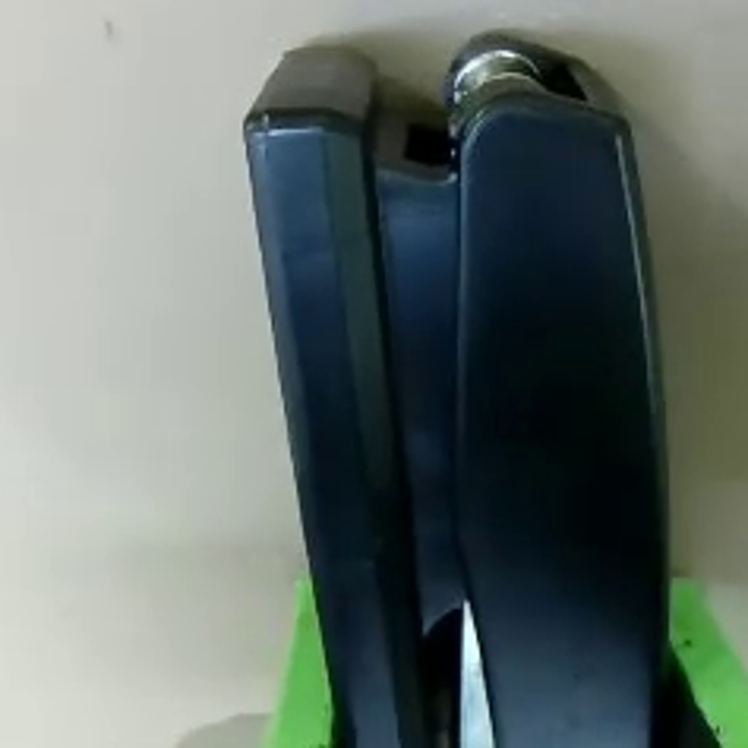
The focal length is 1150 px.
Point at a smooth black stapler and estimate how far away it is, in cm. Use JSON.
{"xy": [506, 374], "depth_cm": 10.3}
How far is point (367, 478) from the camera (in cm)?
10.6
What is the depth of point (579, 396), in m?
0.105
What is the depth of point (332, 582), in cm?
11.1
